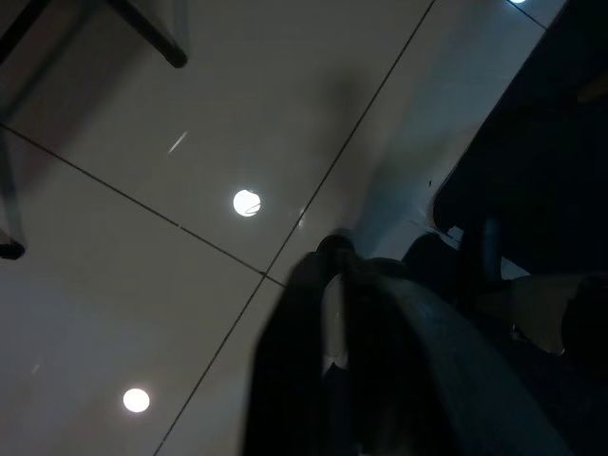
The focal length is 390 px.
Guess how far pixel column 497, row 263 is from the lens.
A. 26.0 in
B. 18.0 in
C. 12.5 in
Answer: A. 26.0 in
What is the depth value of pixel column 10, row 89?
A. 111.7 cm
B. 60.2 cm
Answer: B. 60.2 cm
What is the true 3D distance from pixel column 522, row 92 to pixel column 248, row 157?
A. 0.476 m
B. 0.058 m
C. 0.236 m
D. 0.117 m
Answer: A. 0.476 m
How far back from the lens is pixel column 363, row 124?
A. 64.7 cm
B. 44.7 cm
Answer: A. 64.7 cm
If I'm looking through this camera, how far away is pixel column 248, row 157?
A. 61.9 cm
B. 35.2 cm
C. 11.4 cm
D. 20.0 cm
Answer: A. 61.9 cm
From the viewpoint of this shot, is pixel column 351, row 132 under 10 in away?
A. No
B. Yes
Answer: A. No
